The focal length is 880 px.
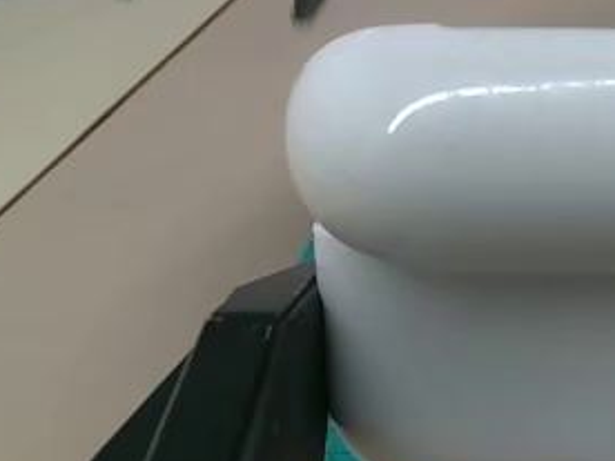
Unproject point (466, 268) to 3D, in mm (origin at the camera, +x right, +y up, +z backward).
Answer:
(14, -3, -76)

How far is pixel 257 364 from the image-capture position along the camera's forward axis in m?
0.076

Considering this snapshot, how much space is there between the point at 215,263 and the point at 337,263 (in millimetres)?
242

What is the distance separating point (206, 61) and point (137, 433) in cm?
48.5

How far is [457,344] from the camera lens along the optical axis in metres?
0.085

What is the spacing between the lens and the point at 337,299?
89 millimetres

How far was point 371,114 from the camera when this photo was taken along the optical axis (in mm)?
71

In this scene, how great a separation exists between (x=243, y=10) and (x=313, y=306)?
21.73 inches

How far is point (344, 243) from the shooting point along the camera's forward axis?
7.8 cm

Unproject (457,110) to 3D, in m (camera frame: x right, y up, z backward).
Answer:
(0.012, 0.010, -0.069)

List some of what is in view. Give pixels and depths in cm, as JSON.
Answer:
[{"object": "case", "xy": [582, 263], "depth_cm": 7.3}]

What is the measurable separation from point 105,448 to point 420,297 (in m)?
0.031

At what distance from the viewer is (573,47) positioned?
0.229 feet

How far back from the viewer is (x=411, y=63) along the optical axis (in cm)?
7.2

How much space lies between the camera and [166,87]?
517 millimetres
